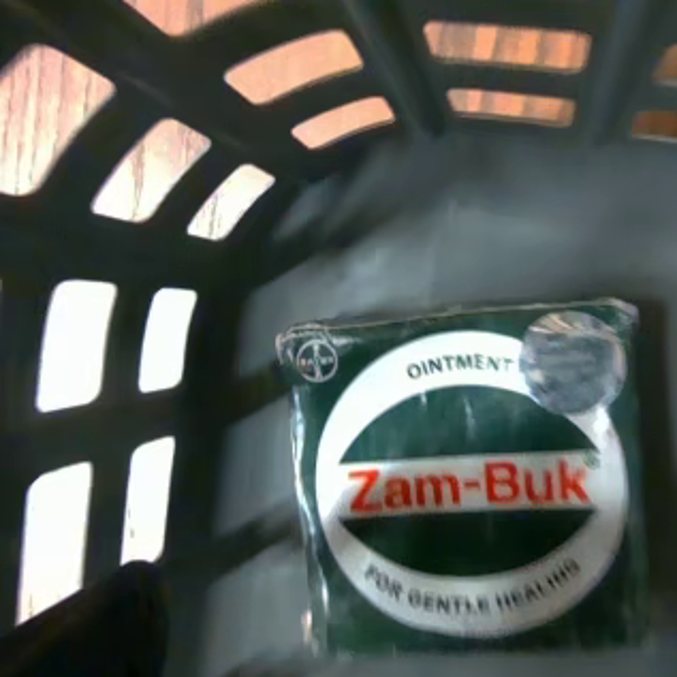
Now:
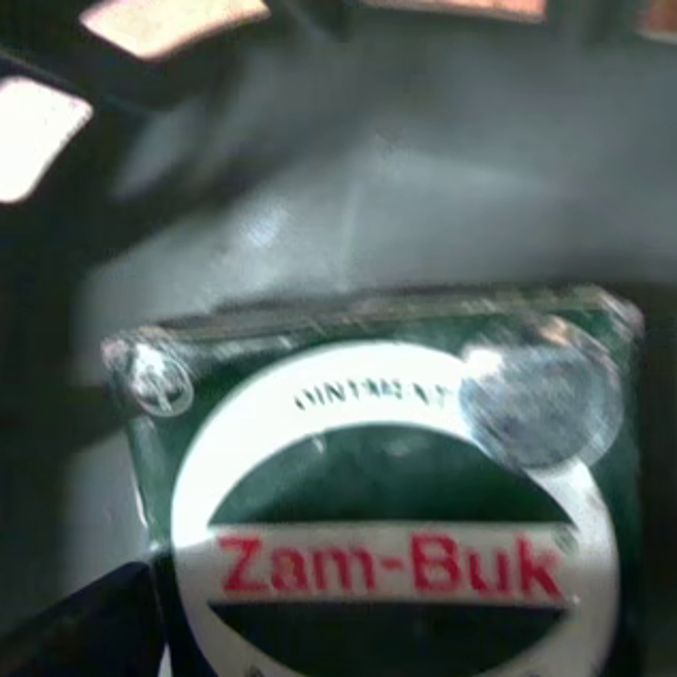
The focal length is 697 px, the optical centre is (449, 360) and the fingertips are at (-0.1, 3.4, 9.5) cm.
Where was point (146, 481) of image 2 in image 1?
[300, 431]
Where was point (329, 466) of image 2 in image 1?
[429, 416]
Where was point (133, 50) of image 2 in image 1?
[308, 144]
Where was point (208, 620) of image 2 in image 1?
[339, 532]
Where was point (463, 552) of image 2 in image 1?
[521, 474]
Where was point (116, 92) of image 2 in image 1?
[289, 169]
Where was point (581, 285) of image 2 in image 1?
[595, 299]
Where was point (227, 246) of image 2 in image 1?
[344, 276]
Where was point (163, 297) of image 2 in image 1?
[299, 312]
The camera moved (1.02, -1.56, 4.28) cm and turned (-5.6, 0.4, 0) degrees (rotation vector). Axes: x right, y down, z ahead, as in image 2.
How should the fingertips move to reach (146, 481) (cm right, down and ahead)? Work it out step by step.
Match in image 1: (300, 431)
Lens distortion: small
Corrected for the turn = (300, 431) rotated by (5.6, -0.4, 0) degrees = (296, 363)
Shift in x = 296 - 146 = 150 px
Pixels from centre = 296 - 449 = -153 px
Depth = (focal length · move right - pixels from centre · move ahead) / shift = (697 · 1.02 - (-153) · 4.28) / 150 = (710.94 - (-654.84)) / 150 = 1365.78 / 150 = 9.1 cm
Right of the camera = (x - centre x) · depth / focal length = (146 - 449) · 9.1 / 697 = -4.0 cm
Down from the camera = (y - centre y) · depth / focal length = (481 - 360) · 9.1 / 697 = 1.6 cm
From the fingertips = (right, down, depth) - fingertips = (-4.0, 1.6, 9.1) - (-0.1, 3.4, 9.5) = (-3.9, -1.8, -0.4) cm
Between the fingers? maybe
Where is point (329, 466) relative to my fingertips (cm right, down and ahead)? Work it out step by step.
Match in image 1: (429, 416)
Lens distortion: small
Corrected for the turn = (429, 416) rotated by (5.6, -0.4, 0) degrees = (424, 348)
Shift in y = 348 - 466 = -118 px
Pixels from centre = 348 - 360 = -12 px
Depth = (focal length · move down - pixels from centre · move ahead) / shift = (697 · (-1.56) - (-12) · 4.28) / (-118) = (-1087.32 - (-51.36)) / (-118) = -1035.96 / (-118) = 8.8 cm
Right of the camera = (x - centre x) · depth / focal length = (329 - 449) · 8.8 / 697 = -1.5 cm
Down from the camera = (y - centre y) · depth / focal length = (466 - 360) · 8.8 / 697 = 1.3 cm
From the fingertips = (right, down, depth) - fingertips = (-1.5, 1.3, 8.8) - (-0.1, 3.4, 9.5) = (-1.4, -2.1, -0.7) cm
Between the fingers? no
